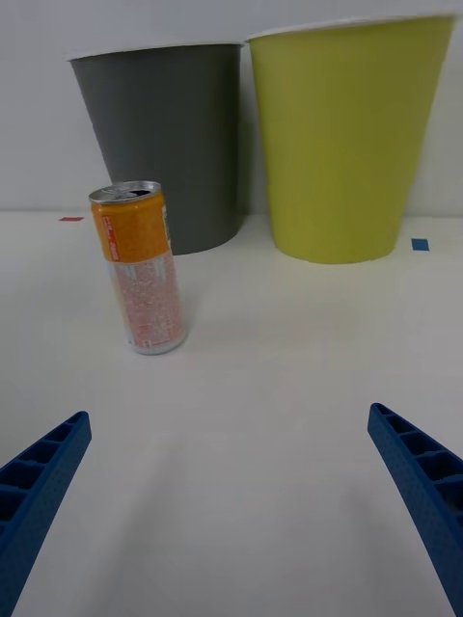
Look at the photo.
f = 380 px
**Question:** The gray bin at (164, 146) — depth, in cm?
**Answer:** 41.9 cm from the camera.

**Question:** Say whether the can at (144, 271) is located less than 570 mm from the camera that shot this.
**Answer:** Yep

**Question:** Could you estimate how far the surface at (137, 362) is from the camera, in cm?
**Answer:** Somewhere near 31.4 cm.

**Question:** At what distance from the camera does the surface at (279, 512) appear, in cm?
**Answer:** 19.8 cm from the camera.

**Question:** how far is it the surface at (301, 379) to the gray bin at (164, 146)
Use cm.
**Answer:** They're about 29.9 cm apart.

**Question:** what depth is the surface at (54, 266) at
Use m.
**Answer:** 0.497 m or so.

